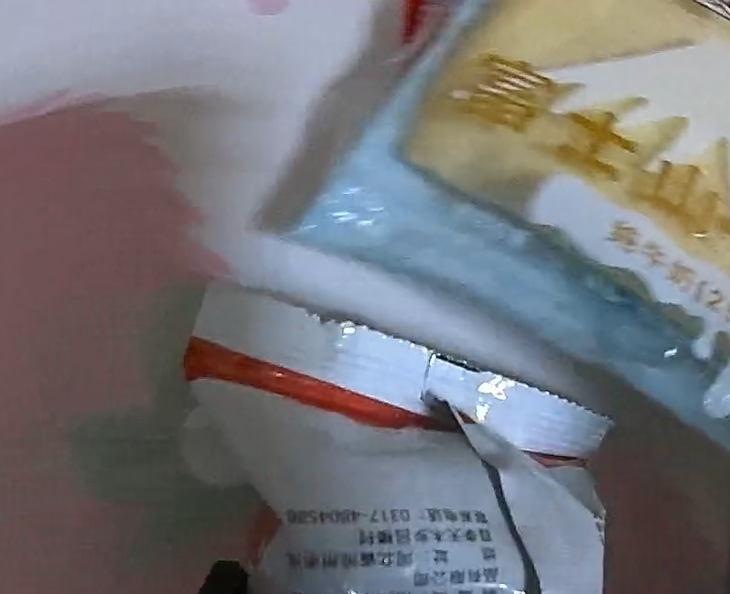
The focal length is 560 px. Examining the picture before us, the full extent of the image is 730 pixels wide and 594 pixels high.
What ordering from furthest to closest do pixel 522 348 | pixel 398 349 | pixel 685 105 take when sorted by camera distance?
pixel 522 348
pixel 398 349
pixel 685 105

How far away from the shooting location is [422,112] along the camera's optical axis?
8.1cm

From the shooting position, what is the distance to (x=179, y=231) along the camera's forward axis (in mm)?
117

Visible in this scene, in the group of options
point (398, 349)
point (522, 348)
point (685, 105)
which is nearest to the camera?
point (685, 105)

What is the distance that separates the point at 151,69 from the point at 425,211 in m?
0.088

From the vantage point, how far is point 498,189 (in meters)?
0.077

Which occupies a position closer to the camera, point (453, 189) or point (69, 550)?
point (453, 189)

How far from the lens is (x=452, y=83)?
8.0 centimetres

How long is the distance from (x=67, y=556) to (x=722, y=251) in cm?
13.7

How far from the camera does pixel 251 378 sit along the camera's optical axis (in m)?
0.093

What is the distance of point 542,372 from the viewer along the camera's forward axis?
117mm

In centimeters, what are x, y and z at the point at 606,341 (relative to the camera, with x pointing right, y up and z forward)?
(3.6, -0.5, 7.9)

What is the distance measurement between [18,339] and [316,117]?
0.273ft

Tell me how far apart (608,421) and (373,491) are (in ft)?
0.179

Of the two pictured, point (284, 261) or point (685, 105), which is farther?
point (284, 261)

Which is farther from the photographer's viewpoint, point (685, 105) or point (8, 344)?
point (8, 344)

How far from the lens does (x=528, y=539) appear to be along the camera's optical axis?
80mm

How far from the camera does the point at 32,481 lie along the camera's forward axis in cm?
10.4

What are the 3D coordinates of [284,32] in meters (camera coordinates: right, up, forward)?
(-0.020, 0.068, 0.130)

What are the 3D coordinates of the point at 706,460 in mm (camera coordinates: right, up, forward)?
(84, -36, 116)

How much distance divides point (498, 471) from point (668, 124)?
63mm

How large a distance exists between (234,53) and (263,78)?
1.1 centimetres

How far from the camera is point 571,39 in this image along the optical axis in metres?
0.080
